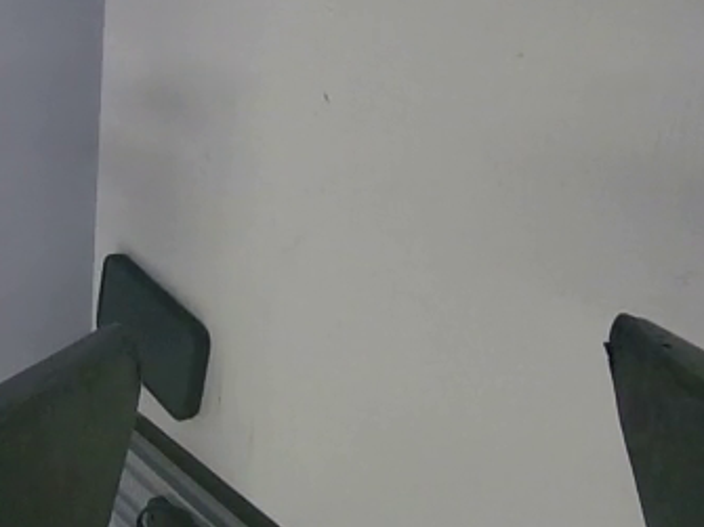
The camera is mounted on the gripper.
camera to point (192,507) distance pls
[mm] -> 611 millimetres
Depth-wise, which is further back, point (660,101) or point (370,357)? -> point (370,357)
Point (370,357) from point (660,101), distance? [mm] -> 209 millimetres
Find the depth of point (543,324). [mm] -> 358 millimetres
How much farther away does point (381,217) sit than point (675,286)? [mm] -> 122 millimetres
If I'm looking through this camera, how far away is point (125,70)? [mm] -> 645 millimetres
